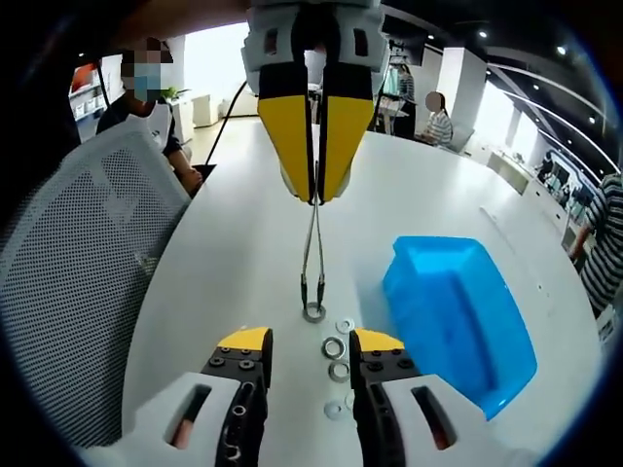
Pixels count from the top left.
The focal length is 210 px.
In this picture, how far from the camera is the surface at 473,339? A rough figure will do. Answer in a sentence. The camera is separated from the surface at 473,339 by 14 cm.
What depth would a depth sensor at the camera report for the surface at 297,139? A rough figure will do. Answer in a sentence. The z-distance from the camera to the surface at 297,139 is 8 cm.
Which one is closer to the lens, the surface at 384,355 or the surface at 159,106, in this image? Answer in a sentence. Of the surface at 384,355 and the surface at 159,106, the lower depth value goes to the surface at 384,355.
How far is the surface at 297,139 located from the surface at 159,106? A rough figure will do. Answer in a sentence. A string stretched from the surface at 297,139 to the surface at 159,106 would measure 86 cm.
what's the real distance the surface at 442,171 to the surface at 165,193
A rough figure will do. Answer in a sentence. From the surface at 442,171 to the surface at 165,193 it is 62 cm.
